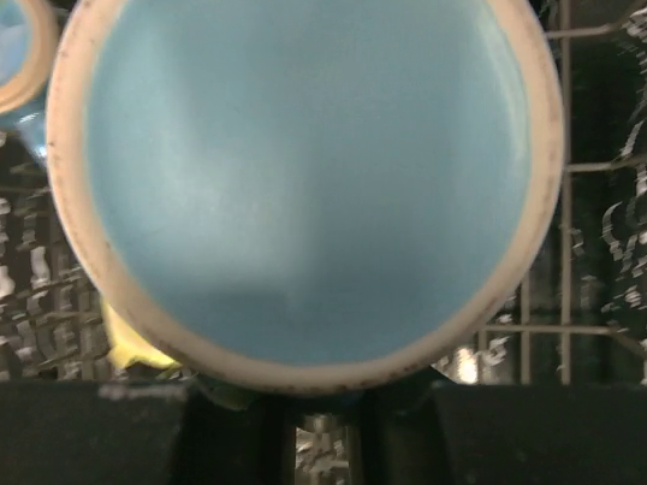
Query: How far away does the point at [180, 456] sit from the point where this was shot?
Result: 3.6 cm
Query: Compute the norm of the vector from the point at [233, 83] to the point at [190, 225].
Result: 2.3 cm
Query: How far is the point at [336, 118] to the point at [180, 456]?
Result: 5.2 cm
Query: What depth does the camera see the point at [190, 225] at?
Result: 7.2 cm
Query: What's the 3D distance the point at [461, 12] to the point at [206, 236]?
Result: 5.2 cm
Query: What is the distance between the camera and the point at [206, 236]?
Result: 7.2 cm
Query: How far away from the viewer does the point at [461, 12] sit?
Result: 7.1 cm
